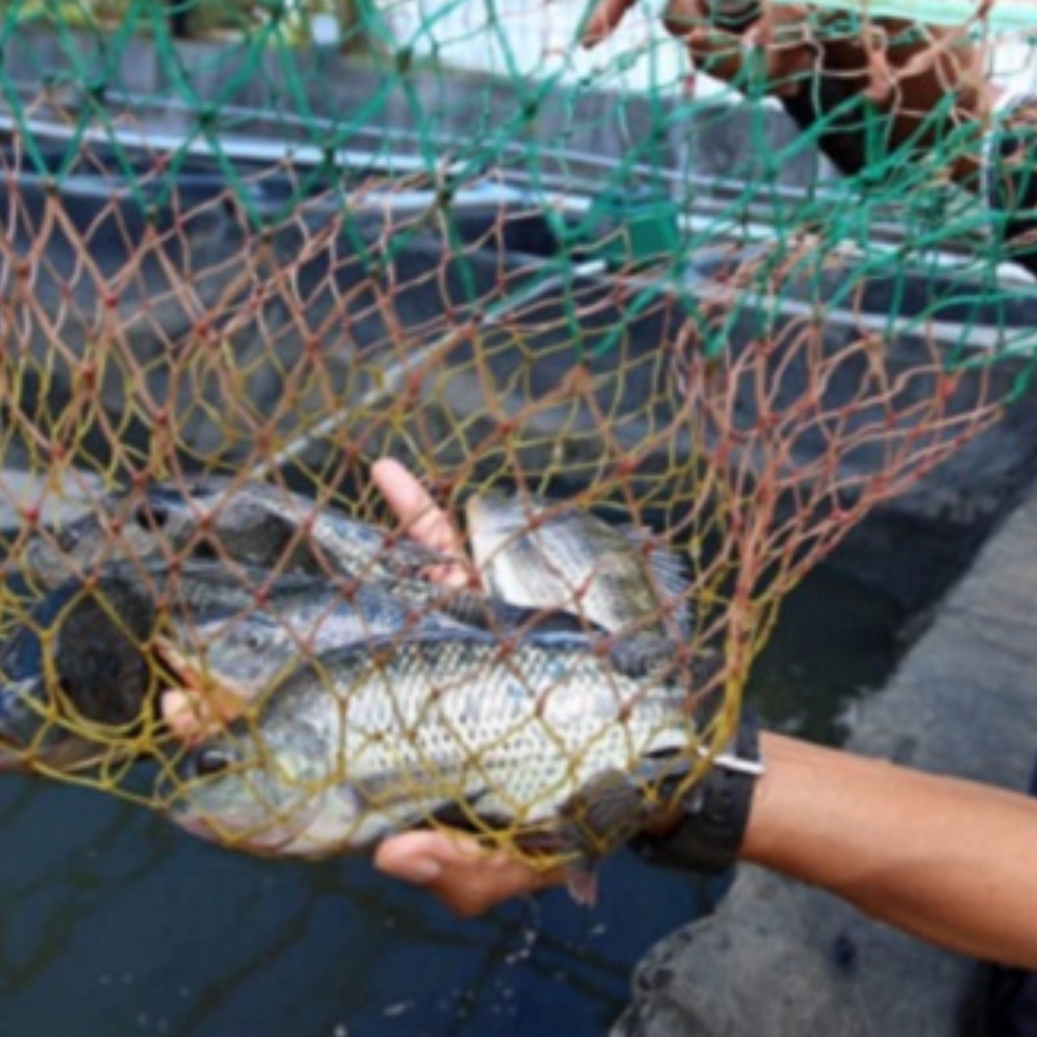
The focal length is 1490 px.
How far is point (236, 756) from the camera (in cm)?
60.9
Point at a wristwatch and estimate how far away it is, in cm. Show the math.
Location: (711, 810)
Endpoints: (673, 867), (759, 734)
Apparent size = √((759 − 673)² + (867 − 734)²) = 158 px
Real size ≈ 5.7 cm
Distance = focal length × real size ÷ apparent size = 1490 × 5.7 ÷ 158 = 53.8 cm
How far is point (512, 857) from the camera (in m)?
0.557
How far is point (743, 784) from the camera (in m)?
0.539
